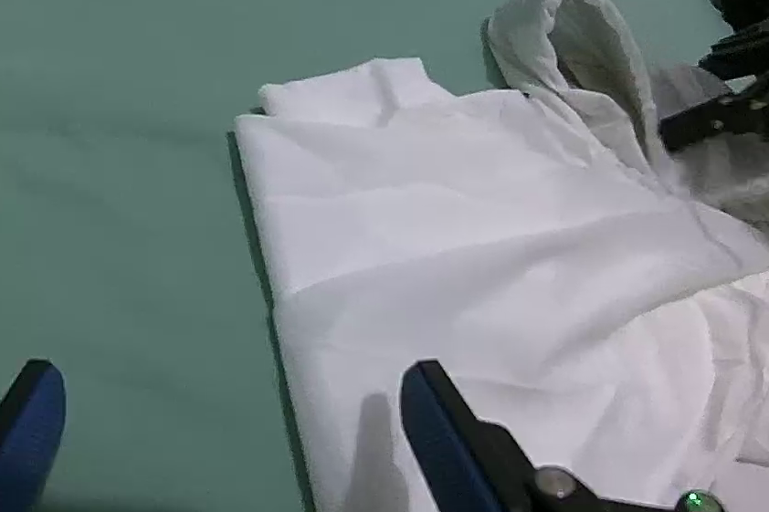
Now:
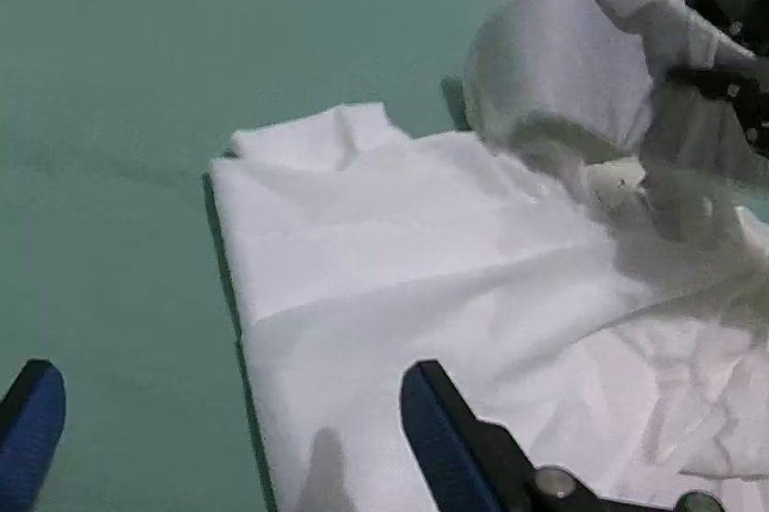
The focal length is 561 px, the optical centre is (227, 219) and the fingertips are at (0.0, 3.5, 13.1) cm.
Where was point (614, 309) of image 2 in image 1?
[672, 283]
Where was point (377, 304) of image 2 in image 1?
[423, 274]
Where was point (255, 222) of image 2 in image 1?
[287, 183]
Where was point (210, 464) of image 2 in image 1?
[239, 455]
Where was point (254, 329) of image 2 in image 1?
[287, 303]
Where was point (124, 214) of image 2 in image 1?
[142, 177]
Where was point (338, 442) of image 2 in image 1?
[383, 427]
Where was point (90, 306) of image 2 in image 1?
[104, 280]
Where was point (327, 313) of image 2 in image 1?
[368, 284]
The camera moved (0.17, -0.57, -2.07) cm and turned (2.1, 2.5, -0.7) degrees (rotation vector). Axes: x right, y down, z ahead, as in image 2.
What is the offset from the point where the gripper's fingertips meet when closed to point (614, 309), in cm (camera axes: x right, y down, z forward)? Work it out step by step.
Same point in image 1: (672, 283)
Lens distortion: too large to triangulate
Estimated depth ~ 21.4 cm
Right of the camera ~ 18.0 cm
Down from the camera ~ 4.2 cm
From the fingertips = (right, down, depth) - fingertips = (18.0, 4.2, 21.4) - (0.0, 3.5, 13.1) = (18.0, 0.7, 8.3) cm
Between the fingers? no
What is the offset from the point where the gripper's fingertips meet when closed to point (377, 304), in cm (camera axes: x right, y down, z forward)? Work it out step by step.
Same point in image 1: (423, 274)
Lens distortion: too large to triangulate
Estimated depth ~ 19.5 cm
Right of the camera ~ 5.4 cm
Down from the camera ~ 3.0 cm
From the fingertips = (right, down, depth) - fingertips = (5.4, 3.0, 19.5) - (0.0, 3.5, 13.1) = (5.4, -0.5, 6.4) cm
Between the fingers? no
